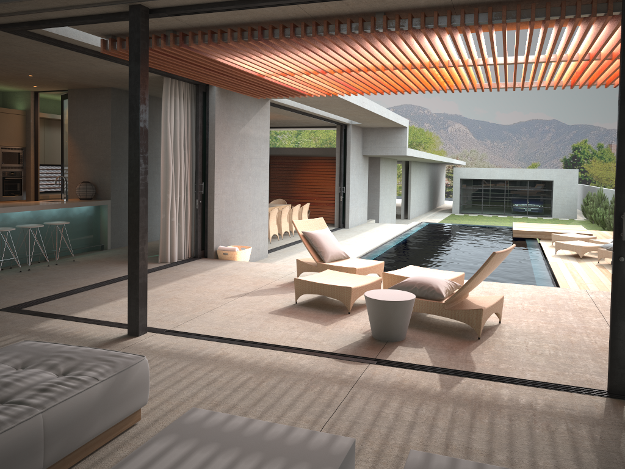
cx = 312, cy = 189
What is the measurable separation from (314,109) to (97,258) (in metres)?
6.68

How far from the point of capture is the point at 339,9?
4791 millimetres

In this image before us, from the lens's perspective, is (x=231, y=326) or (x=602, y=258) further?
(x=602, y=258)

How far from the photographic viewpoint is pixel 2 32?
19.2 ft

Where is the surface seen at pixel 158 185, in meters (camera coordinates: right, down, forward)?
(-3.20, -0.08, 11.19)

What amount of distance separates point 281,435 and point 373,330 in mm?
2486

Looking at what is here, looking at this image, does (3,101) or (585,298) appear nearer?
(585,298)

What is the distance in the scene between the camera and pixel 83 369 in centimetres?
299

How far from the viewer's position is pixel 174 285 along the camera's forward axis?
23.1 ft

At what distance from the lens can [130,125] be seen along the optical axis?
15.8 feet

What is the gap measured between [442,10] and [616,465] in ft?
11.9

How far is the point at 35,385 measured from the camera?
2765 millimetres

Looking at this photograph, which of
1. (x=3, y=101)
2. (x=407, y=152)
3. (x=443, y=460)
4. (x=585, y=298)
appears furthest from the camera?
(x=407, y=152)

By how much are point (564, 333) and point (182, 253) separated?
587 cm

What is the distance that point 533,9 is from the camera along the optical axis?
4.38 m

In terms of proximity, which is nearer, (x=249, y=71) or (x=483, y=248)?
(x=249, y=71)

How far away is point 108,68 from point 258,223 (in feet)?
13.9

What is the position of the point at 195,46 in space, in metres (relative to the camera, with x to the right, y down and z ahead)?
(-1.20, -1.47, 5.56)

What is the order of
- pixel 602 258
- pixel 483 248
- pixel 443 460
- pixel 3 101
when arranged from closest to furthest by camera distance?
pixel 443 460
pixel 3 101
pixel 602 258
pixel 483 248

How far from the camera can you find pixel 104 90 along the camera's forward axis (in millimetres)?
9840

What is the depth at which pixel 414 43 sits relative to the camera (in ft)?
18.2

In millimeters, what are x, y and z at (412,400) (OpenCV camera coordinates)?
(671, 1409, 3603)

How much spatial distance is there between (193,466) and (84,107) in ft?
29.4
